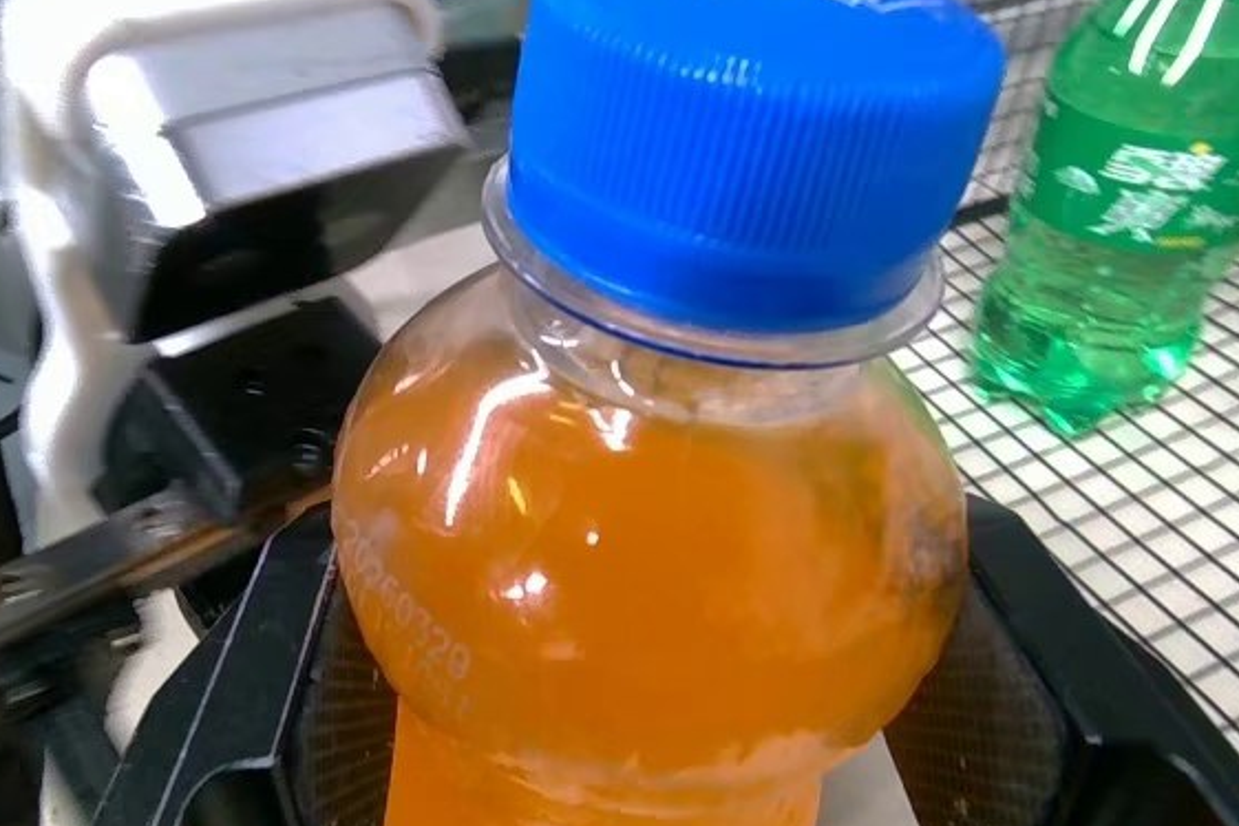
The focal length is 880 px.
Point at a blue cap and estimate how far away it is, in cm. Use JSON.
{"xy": [749, 122], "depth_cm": 4.9}
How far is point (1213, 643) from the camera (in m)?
0.226
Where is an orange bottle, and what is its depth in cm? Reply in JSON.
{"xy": [650, 531], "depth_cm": 6.1}
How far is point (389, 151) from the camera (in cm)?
9.6
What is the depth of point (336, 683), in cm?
6.8
